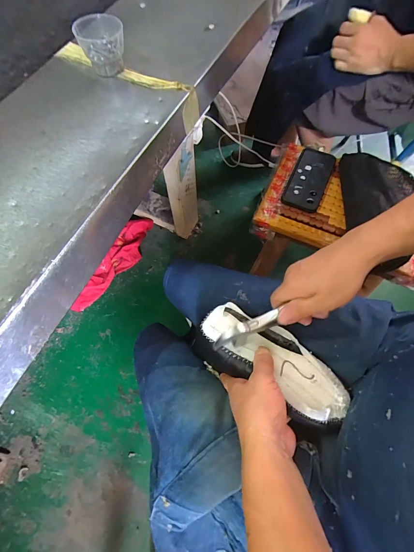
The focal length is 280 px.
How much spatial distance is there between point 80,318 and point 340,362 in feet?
2.89

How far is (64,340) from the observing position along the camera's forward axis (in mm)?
958

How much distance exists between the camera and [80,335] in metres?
0.97

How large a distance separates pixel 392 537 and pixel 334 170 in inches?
24.97

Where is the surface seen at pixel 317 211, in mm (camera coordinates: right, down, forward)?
(238, -139, 604)

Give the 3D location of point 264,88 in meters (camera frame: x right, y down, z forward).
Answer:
(0.153, -0.502, 0.749)

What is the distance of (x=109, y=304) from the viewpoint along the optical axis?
3.331ft

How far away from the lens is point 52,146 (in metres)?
0.35

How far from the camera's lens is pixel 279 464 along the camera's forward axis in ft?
0.86

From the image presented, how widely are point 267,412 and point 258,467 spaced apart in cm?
4.8

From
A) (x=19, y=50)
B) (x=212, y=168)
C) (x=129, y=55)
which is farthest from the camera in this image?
(x=212, y=168)

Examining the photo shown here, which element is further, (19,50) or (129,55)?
(129,55)

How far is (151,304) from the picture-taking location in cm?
100.7

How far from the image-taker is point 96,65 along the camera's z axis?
0.39 metres

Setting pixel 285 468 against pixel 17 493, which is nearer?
pixel 285 468

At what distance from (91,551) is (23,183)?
0.95m

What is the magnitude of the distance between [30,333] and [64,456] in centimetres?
76.4

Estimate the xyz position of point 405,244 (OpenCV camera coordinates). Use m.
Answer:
(0.210, -0.034, 0.297)

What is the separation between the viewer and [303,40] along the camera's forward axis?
86.6 cm

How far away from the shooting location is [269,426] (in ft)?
0.92

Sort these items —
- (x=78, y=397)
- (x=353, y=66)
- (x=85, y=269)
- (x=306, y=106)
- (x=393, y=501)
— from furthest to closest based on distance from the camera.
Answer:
(x=78, y=397), (x=306, y=106), (x=353, y=66), (x=85, y=269), (x=393, y=501)

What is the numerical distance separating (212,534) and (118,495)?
0.53 m

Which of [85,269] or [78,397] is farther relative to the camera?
[78,397]
